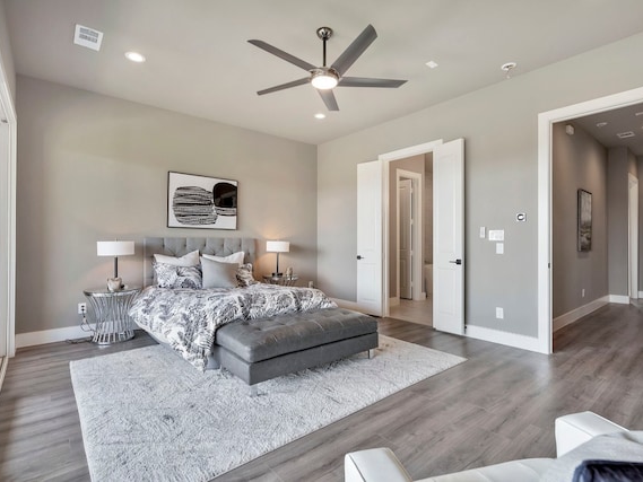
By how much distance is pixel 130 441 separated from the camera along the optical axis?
200 cm

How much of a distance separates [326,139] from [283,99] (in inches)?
75.7

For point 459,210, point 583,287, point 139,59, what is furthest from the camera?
point 583,287

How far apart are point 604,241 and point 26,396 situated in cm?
878

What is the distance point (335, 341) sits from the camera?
308 centimetres

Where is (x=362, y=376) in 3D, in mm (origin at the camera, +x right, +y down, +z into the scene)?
(362, 1205, 2980)

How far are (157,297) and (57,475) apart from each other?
2199 mm

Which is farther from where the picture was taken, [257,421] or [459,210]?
[459,210]

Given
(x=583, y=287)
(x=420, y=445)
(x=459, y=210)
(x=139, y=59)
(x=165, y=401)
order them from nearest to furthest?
(x=420, y=445)
(x=165, y=401)
(x=139, y=59)
(x=459, y=210)
(x=583, y=287)

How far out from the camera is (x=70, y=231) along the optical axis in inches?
161

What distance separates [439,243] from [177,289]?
3459mm

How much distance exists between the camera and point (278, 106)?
4.70m

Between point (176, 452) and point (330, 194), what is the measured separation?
506 centimetres

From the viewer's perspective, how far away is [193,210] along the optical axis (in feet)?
16.5

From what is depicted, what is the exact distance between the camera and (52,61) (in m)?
3.52

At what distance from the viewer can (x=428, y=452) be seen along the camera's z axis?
194 cm

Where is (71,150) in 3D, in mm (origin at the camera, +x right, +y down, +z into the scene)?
(-3046, -1103, 4095)

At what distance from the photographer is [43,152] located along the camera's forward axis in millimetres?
3922

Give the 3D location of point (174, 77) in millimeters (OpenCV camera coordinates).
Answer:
(-1689, -1885, 3858)

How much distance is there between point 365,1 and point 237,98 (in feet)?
7.68

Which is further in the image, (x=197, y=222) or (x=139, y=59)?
(x=197, y=222)

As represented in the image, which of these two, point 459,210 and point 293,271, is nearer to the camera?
point 459,210

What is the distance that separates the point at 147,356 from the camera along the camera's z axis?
11.5 ft
